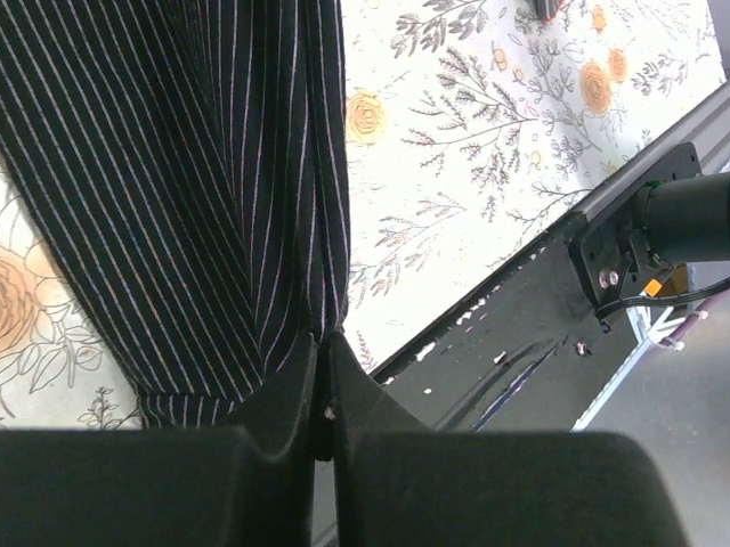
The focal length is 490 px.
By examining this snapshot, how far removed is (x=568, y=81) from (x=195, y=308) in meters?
0.310

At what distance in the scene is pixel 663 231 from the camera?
1.213 ft

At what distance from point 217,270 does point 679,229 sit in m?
0.329

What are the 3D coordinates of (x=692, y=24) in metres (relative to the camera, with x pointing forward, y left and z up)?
(0.479, -0.306, 0.234)

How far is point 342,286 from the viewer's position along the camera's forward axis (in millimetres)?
149

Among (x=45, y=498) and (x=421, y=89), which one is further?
(x=421, y=89)

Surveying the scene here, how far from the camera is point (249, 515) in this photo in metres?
0.037

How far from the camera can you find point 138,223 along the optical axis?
7.28 inches

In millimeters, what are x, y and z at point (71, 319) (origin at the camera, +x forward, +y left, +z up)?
(173, 108, -17)

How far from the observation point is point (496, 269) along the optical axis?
1.011ft

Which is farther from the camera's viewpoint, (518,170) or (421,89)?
(518,170)

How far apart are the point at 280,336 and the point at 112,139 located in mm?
104

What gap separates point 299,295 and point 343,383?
5.2cm

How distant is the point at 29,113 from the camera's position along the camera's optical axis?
0.165m

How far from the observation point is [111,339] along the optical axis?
179 millimetres

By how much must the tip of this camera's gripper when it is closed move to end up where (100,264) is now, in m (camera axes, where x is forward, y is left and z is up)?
(0.028, 0.087, 0.024)

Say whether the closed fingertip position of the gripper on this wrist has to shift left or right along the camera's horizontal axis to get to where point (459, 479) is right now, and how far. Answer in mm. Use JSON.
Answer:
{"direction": "right", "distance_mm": 18}

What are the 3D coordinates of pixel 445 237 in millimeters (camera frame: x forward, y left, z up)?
(284, -45, 21)

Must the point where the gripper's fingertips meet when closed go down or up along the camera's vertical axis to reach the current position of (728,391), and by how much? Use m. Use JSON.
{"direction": "down", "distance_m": 0.093}

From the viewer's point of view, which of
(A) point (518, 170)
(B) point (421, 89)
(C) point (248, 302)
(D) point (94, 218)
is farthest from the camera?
(A) point (518, 170)

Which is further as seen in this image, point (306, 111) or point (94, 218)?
point (94, 218)

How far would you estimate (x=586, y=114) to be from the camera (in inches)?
14.66

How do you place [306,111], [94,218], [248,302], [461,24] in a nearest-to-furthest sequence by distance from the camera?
[306,111]
[94,218]
[248,302]
[461,24]

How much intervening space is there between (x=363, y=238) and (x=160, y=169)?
103 mm

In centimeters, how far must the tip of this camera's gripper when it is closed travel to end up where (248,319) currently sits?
6.8

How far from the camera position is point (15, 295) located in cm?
16.3

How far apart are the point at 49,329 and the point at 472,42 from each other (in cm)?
27.6
